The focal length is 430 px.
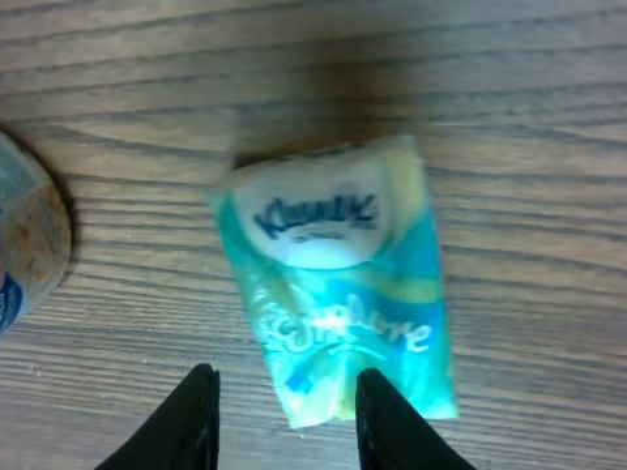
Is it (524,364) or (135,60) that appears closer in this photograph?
(135,60)

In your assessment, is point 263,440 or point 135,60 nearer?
point 135,60

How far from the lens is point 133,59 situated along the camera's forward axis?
0.369 feet

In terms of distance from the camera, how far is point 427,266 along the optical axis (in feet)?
0.339

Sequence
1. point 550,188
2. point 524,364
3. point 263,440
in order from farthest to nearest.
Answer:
point 263,440
point 524,364
point 550,188

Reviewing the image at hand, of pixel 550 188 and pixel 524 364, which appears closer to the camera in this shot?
pixel 550 188

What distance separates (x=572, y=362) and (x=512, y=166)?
0.070 metres

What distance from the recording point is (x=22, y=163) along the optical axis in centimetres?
11.7

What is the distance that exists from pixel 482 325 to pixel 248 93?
0.100 meters

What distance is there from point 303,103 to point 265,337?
0.063 metres

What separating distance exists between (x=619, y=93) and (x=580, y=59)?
0.013 metres

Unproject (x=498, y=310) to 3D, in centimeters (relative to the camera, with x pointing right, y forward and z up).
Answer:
(5.7, 13.2, -2.3)

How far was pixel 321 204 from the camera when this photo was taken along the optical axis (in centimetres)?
9.5

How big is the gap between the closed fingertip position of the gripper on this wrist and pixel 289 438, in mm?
81

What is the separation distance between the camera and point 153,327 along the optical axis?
14.8cm

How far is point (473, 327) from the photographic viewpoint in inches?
5.34

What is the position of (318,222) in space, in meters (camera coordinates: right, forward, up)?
(0.001, 0.096, 0.003)

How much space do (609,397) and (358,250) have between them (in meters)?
0.109

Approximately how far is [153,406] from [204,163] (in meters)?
0.102

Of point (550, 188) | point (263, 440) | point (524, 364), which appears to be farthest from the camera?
point (263, 440)

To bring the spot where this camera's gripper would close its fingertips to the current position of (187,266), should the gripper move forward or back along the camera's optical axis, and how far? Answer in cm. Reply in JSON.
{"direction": "forward", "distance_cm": 4.2}

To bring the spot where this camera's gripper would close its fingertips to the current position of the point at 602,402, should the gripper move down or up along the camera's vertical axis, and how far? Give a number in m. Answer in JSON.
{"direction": "down", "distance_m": 0.021}

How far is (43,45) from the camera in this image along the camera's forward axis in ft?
0.371

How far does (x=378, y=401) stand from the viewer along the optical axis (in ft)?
0.263

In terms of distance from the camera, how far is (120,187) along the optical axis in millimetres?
128

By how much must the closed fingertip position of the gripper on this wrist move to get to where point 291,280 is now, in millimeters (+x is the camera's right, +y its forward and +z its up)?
(-2, 8, 24)

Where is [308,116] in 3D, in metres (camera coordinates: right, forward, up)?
(-0.001, 0.114, 0.032)
